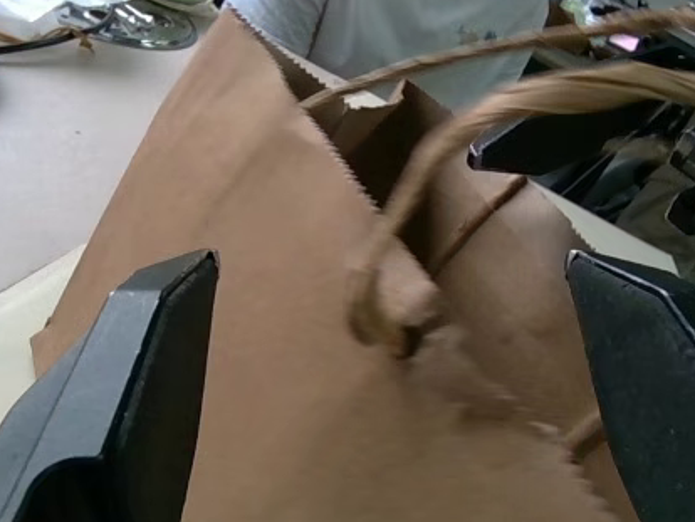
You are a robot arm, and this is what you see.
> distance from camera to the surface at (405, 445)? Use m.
approximately 0.102 m
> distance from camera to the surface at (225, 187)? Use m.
approximately 0.161 m
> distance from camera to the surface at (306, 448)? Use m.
approximately 0.115 m
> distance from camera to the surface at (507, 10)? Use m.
approximately 0.943 m
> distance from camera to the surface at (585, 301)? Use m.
approximately 0.105 m
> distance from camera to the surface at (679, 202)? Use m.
approximately 0.184 m
